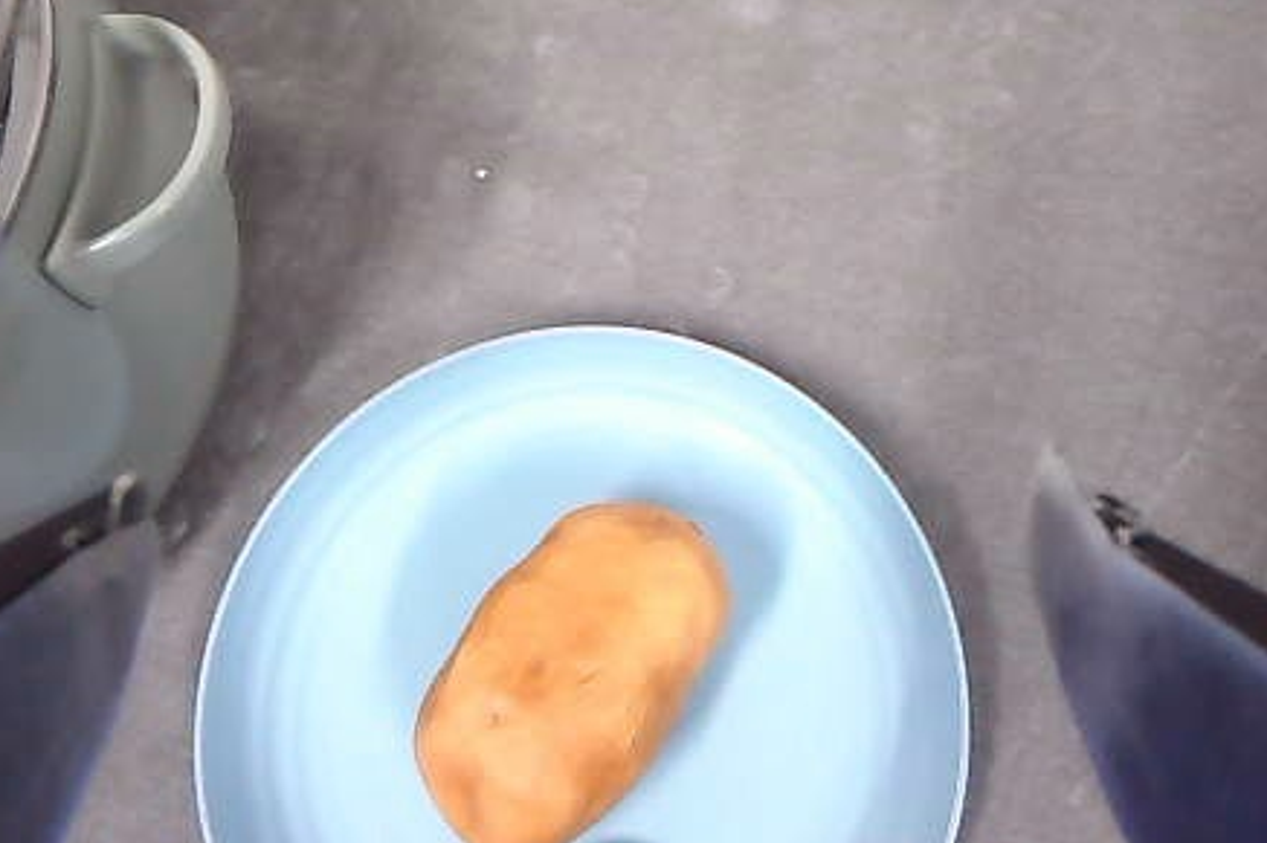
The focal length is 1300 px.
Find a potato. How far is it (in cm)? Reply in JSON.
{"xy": [555, 702], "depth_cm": 30.6}
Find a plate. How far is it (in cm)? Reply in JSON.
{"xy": [798, 795], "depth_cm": 34.0}
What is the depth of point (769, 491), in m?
0.38
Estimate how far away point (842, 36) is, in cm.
44.5
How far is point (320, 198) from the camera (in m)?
0.44
